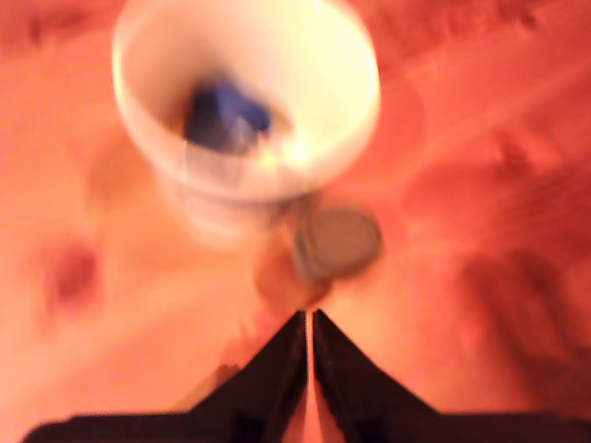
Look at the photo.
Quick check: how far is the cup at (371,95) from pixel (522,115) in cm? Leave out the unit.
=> 15.4
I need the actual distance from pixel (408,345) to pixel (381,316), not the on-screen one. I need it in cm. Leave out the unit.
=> 1.7
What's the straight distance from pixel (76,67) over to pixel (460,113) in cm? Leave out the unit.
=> 20.2
